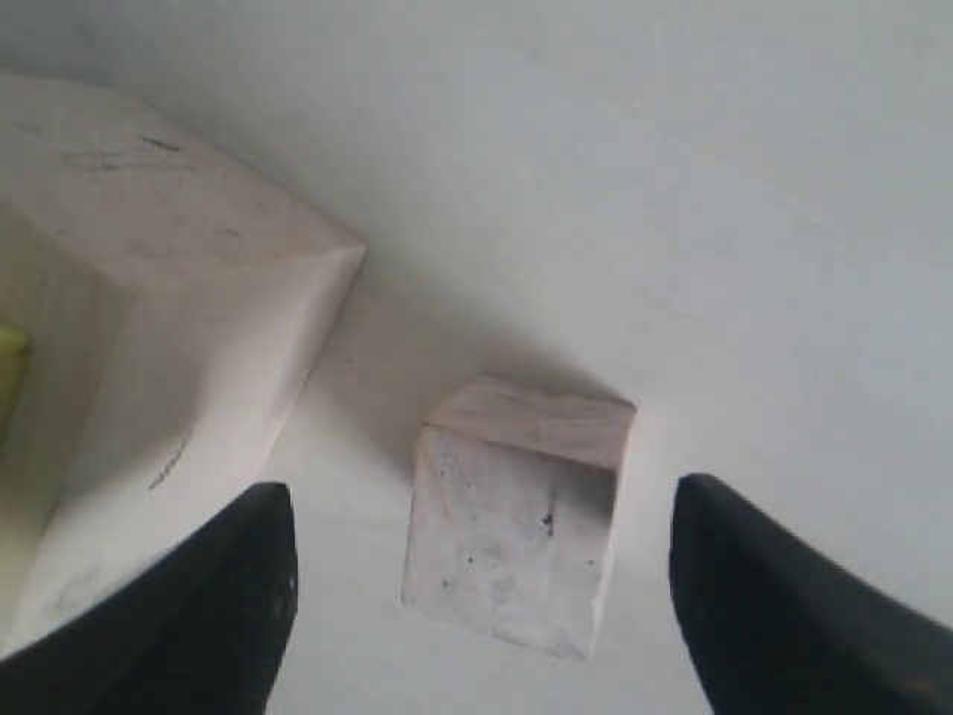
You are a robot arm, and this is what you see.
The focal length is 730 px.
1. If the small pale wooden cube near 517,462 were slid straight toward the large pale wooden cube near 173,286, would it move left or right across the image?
left
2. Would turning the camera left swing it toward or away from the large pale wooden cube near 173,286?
toward
